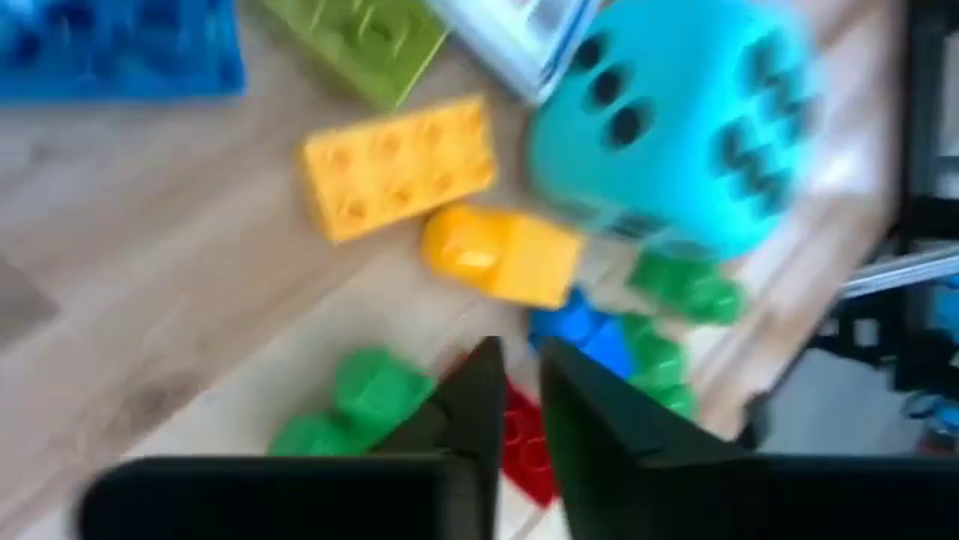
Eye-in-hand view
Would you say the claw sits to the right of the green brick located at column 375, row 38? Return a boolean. true
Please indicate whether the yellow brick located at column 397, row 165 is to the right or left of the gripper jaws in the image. left
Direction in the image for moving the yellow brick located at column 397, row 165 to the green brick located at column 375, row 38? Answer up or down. up
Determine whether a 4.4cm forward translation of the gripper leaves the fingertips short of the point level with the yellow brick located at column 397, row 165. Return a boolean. true
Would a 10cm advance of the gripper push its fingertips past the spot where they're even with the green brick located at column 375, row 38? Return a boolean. true
